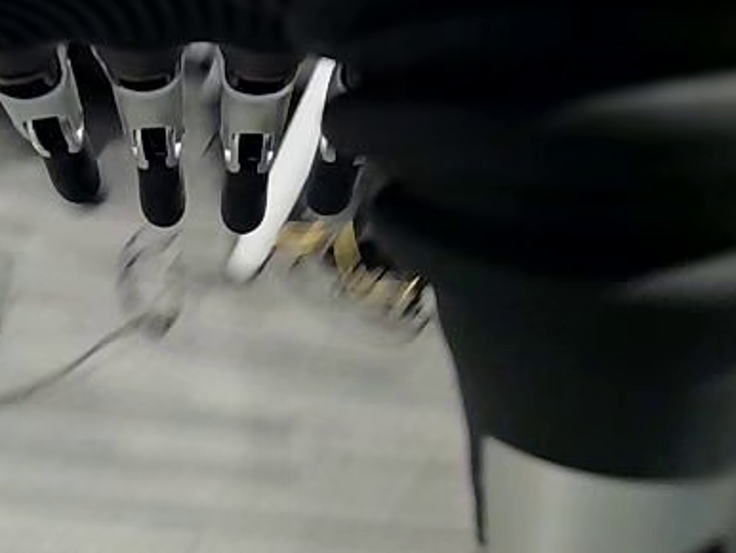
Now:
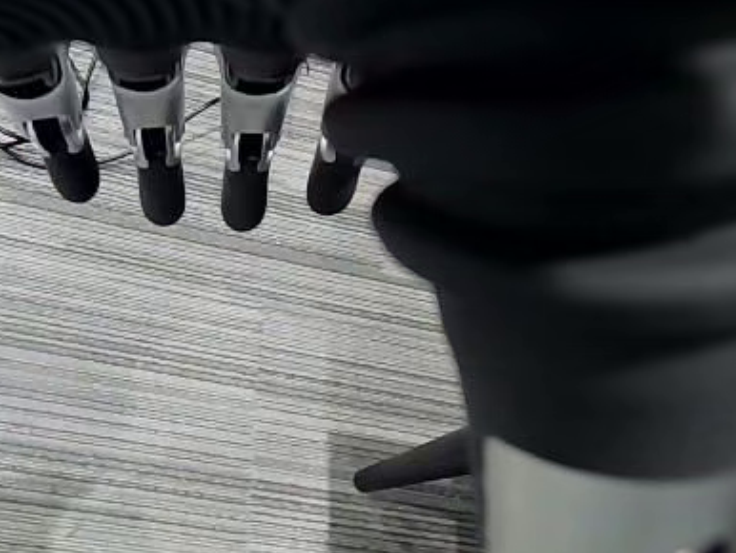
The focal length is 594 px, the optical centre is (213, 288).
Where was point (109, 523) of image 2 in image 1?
out of view
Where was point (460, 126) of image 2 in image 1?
on the gripper
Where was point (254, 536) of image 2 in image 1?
out of view
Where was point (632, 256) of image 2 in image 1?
on the gripper
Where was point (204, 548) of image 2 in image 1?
out of view
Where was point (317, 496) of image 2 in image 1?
out of view
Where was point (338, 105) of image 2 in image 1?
on the gripper
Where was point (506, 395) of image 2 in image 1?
on the gripper
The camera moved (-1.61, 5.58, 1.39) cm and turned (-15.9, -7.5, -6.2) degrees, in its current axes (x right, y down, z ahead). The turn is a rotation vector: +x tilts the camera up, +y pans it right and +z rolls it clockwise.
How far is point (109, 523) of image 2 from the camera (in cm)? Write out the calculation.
Same point in image 1: out of view, so can't triangulate
Depth ≈ 55.8 cm
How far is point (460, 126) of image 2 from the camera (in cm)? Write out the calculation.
Same point in image 1: it moves with the camera, so can't triangulate
Depth ≈ 6.0 cm
